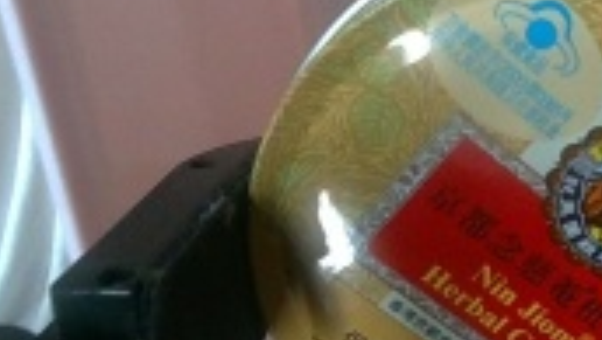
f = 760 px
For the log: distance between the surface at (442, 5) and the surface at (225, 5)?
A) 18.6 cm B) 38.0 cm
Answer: A) 18.6 cm
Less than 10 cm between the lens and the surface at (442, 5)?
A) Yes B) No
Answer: A) Yes
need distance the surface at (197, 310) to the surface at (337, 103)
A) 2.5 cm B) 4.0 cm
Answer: A) 2.5 cm
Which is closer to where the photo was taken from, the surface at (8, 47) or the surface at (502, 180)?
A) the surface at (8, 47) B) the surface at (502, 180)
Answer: B) the surface at (502, 180)
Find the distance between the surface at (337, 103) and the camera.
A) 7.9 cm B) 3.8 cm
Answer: A) 7.9 cm
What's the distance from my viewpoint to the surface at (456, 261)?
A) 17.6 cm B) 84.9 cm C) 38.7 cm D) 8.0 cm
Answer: D) 8.0 cm
